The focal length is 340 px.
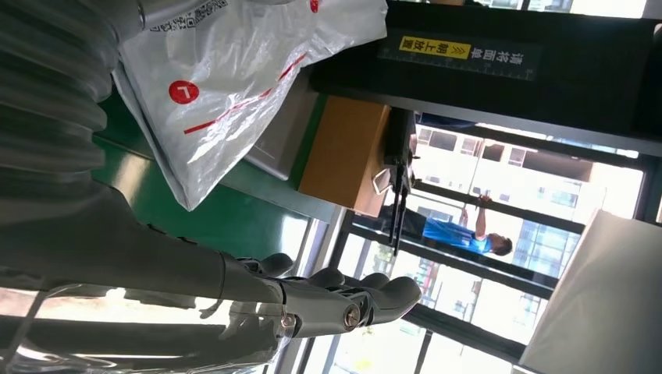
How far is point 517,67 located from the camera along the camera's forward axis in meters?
0.421

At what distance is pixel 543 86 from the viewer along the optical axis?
0.408 metres

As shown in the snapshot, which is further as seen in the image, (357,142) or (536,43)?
(357,142)

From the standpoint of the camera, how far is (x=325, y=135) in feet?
2.088

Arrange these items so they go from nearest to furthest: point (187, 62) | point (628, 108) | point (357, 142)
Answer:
point (187, 62), point (628, 108), point (357, 142)

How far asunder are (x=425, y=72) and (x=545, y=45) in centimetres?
14.6

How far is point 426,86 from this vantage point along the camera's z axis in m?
0.452

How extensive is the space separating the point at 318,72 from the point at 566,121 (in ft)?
1.092

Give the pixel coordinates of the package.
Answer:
(235, 86)

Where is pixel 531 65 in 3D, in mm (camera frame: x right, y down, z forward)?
(252, -158, 417)

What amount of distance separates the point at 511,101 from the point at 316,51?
25.0 cm

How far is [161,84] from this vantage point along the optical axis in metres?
0.225

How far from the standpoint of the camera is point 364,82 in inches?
18.93

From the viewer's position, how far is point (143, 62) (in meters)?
0.215

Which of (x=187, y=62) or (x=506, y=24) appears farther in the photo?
(x=506, y=24)

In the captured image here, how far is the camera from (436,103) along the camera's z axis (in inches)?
17.48

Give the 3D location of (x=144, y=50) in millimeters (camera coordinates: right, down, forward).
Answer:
(-118, -89, 211)

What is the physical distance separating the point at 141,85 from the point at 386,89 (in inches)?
12.92
